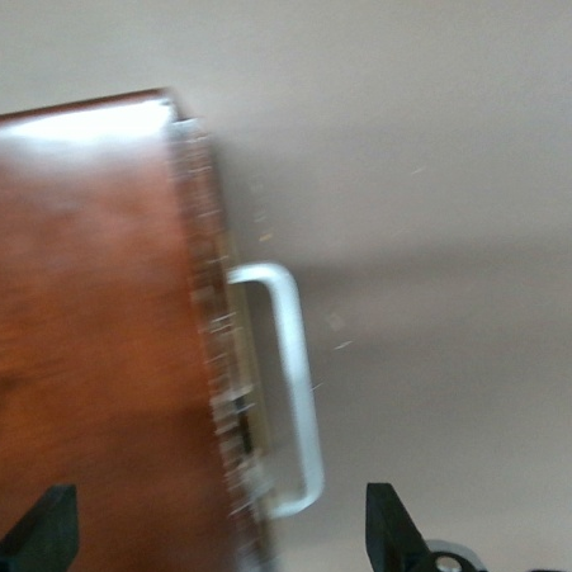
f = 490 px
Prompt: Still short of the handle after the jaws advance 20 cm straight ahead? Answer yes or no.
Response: no

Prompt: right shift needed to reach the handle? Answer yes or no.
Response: yes

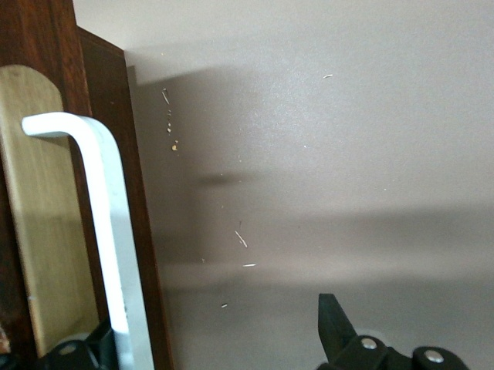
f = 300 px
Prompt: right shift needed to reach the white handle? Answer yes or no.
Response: no

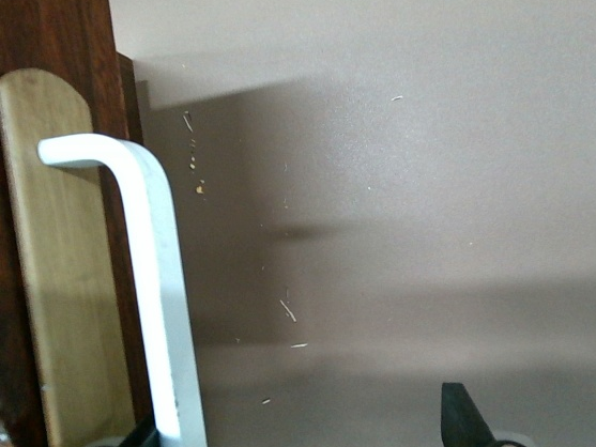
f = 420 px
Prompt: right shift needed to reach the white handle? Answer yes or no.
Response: no

